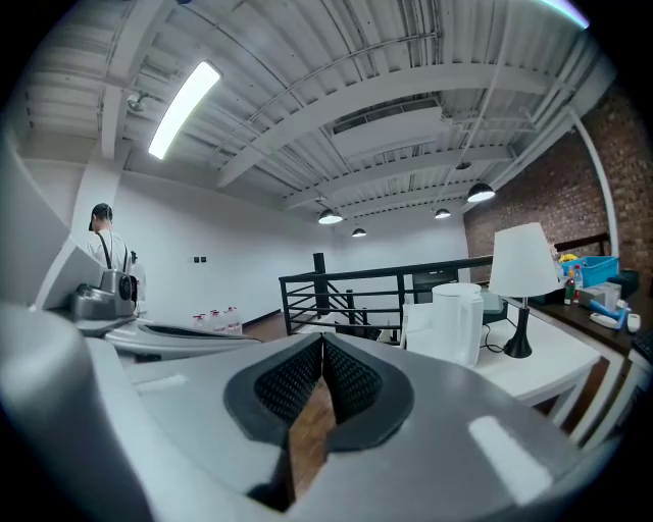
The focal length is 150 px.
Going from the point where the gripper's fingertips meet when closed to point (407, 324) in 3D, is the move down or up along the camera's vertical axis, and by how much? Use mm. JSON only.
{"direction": "down", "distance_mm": 270}

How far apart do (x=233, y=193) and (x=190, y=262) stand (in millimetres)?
1594

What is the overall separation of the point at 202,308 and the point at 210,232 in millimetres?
1309

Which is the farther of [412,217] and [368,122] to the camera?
[412,217]

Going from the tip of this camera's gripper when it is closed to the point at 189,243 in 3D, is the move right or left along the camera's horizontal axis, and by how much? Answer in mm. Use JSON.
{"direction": "left", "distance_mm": 2165}

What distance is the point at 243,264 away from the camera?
9.589 ft

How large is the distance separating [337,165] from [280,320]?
350.1 centimetres

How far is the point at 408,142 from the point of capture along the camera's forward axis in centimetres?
177.4

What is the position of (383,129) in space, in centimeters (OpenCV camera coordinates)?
(77.1, -166.6, 158.7)

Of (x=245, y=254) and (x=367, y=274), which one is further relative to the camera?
(x=245, y=254)

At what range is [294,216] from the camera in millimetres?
4448

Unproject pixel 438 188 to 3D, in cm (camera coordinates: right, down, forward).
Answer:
(355.9, -218.6, 390.9)

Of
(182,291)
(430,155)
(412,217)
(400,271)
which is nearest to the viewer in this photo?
(400,271)

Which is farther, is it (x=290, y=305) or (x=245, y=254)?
(x=245, y=254)

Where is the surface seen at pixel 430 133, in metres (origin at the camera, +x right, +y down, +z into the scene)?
(1.467, -1.730, 1.524)

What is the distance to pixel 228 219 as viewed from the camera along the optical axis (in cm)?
267.0

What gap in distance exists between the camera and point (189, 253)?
6.658 ft

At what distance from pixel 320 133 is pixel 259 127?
0.904 m

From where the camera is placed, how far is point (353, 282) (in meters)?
6.033

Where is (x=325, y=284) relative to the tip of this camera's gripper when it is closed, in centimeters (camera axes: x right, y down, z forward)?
(5.3, 46.4, 285.5)

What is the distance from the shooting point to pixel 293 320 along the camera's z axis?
6.298ft

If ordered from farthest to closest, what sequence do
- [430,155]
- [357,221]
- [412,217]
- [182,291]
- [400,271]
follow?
1. [357,221]
2. [412,217]
3. [430,155]
4. [182,291]
5. [400,271]

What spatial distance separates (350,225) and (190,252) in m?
5.775

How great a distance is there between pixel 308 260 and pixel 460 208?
19.970ft

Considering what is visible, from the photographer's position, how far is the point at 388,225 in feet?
19.466

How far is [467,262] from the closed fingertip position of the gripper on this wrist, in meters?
1.588

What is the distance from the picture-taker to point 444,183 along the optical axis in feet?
12.082
